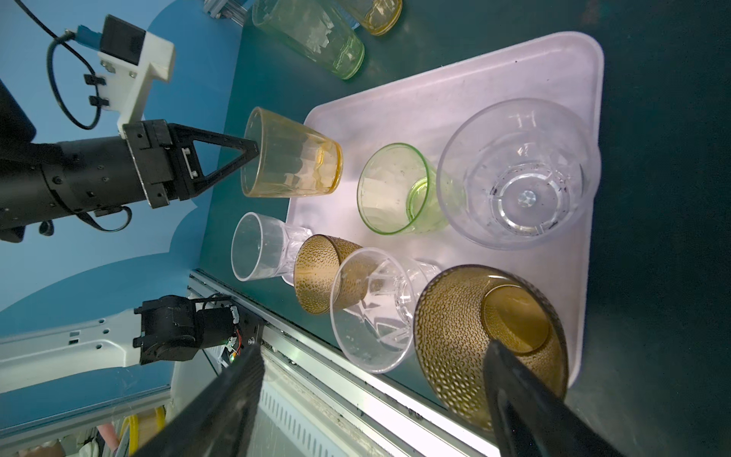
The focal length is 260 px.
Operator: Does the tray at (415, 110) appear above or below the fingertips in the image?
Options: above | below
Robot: above
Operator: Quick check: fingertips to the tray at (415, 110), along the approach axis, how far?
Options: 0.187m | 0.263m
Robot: 0.263m
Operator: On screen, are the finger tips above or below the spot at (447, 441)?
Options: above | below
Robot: above
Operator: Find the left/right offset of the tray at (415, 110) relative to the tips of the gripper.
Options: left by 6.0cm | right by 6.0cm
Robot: right by 6.0cm
